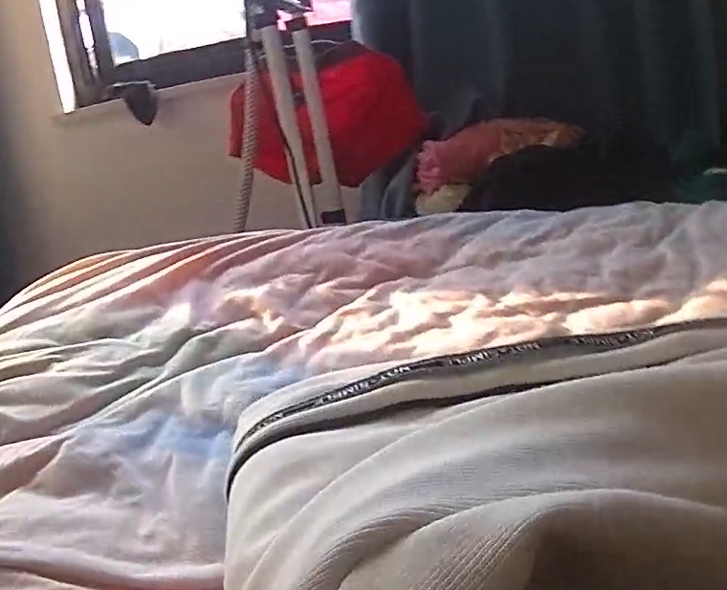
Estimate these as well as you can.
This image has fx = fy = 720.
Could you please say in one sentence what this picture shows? The picture shows a rumpled, pastel-coloured cover on a bed, with a pale ribbed garment in the foreground and a window behind.
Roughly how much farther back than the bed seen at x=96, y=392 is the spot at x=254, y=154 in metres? The spot at x=254, y=154 is farther by 1.00 m.
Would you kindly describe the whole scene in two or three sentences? A pale ribbed fabric with dark lettered trim lies in front of a rumpled, multicoloured pastel bed cover, which is partly lit by bright light. Behind it are white poles, a bright red fabric item and a pile of pink and dark cloth. A window is at the upper left, and a dark blue-green curtain hangs at the upper right.
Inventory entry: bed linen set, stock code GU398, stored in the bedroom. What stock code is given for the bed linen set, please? GU398
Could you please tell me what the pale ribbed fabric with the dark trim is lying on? The pastel bed cover
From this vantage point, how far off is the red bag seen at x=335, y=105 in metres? Roughly 1.44 m from the viewpoint.
